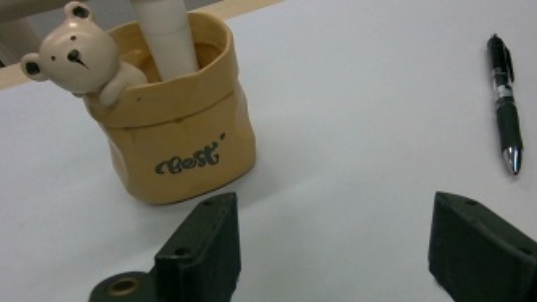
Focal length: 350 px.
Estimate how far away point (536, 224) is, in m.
0.181
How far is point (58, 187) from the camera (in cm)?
22.2
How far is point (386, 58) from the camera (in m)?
0.286
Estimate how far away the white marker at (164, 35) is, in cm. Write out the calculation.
Physical size ~ 2.2 cm
Endpoints: (146, 41), (189, 28)
Size in pixels = sqrt((189 - 146)**2 + (41 - 28)**2) = 45 px
Depth = focal length * physical size / size in pixels = 350 * 2.2 / 45 = 17.1 cm
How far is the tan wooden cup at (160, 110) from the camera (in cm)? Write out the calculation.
Physical size ~ 6.8 cm
Endpoints: (99, 124), (242, 93)
Size in pixels = sqrt((242 - 99)**2 + (124 - 93)**2) = 146 px
Depth = focal length * physical size / size in pixels = 350 * 6.8 / 146 = 16.3 cm
